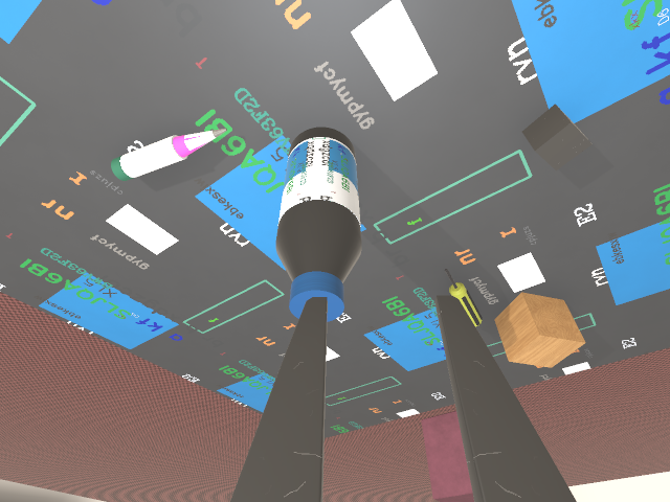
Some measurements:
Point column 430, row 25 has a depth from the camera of 24.9cm.
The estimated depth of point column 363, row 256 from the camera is 40.2cm.
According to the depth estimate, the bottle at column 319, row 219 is 22.6cm from the camera.
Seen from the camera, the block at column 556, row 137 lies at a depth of 27.5cm.
